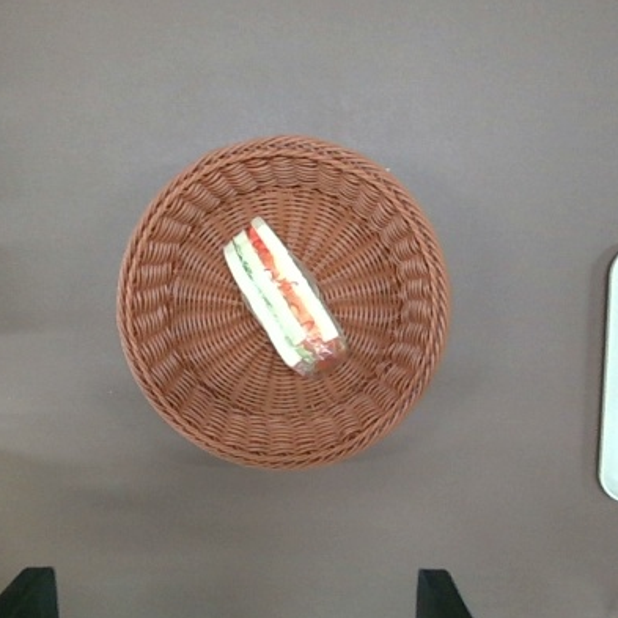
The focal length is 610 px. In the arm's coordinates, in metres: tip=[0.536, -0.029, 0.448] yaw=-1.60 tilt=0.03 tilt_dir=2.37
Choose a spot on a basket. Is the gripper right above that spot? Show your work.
Basket: pixel (208, 367)
Where the gripper would land: (281, 352)
Error right in the picture: about -0.071 m
Error up in the picture: about -0.014 m
Picture right, in the arm's axes = (cos(yaw), sin(yaw)) = (cos(-1.60), sin(-1.60)) = (-0.029, -1.000)
Picture up, in the arm's axes = (-sin(yaw), cos(yaw)) = (1.000, -0.029)
Move = error right * picture right + error up * picture up = -0.071 * (-0.029, -1.000) + (-0.014) * (1.000, -0.029) = (-0.012, 0.071) m
Goal = tip + move = (0.536, -0.029) + (-0.012, 0.071) = (0.524, 0.042) m
Distance to move = sqrt((-0.012)^2 + 0.071^2) = 0.072 m
Lined up (within 0.02 m)? 0.072 >= 0.02, so no
